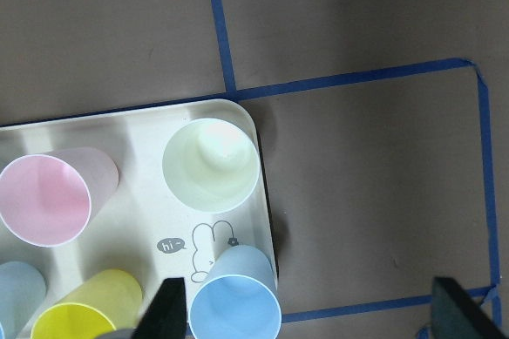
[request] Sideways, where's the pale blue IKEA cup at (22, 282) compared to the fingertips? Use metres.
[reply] left: 0.26 meters
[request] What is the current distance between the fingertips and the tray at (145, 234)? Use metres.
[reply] 0.30 meters
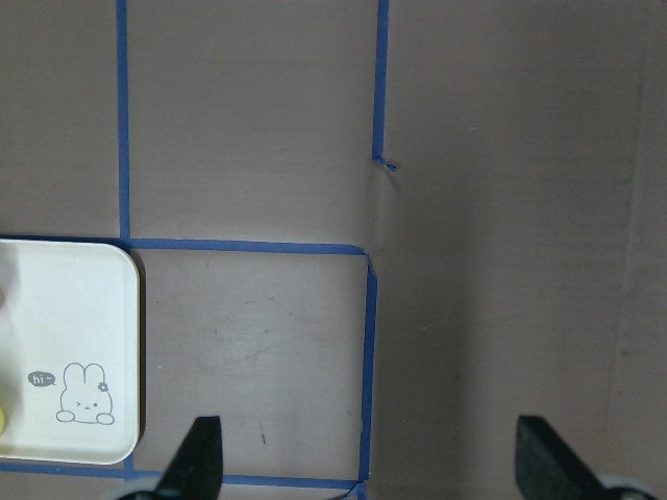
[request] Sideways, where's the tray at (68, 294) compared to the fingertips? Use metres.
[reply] left: 0.28 meters
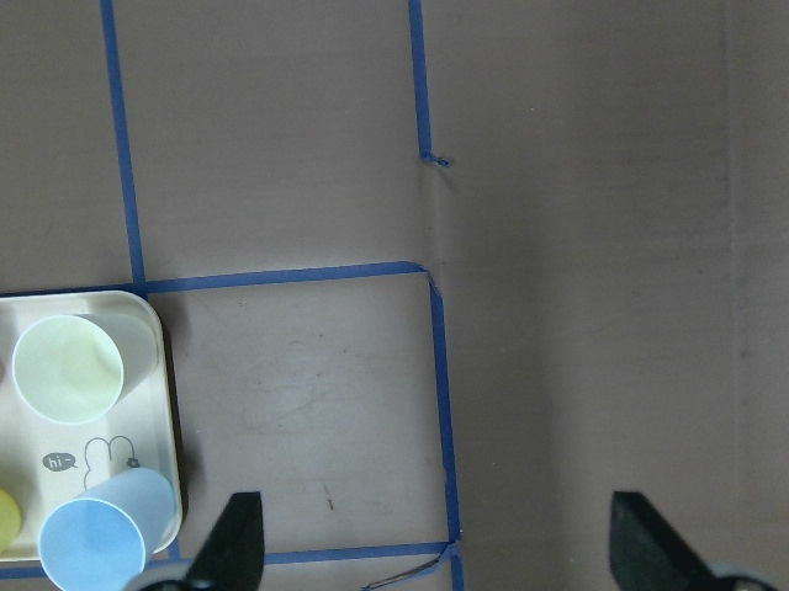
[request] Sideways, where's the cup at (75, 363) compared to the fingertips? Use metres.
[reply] left: 0.28 meters
